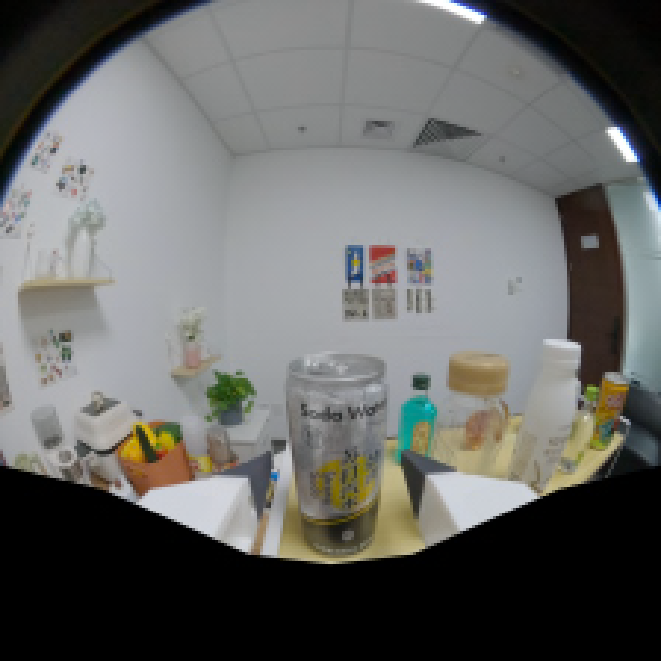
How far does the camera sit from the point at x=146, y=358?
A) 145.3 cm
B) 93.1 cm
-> B)
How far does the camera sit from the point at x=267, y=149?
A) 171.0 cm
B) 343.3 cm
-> A)
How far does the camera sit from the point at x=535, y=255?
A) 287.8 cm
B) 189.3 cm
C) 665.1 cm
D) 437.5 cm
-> B)
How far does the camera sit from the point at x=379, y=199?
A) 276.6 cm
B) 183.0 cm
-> B)
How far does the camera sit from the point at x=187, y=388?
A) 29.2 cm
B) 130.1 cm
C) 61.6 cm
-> B)
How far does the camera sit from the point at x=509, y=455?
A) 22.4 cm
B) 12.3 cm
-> A)
